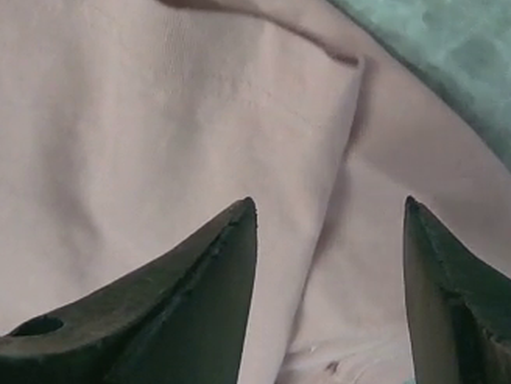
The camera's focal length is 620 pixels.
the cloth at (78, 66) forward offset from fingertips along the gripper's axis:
2 in
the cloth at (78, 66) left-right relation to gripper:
Left
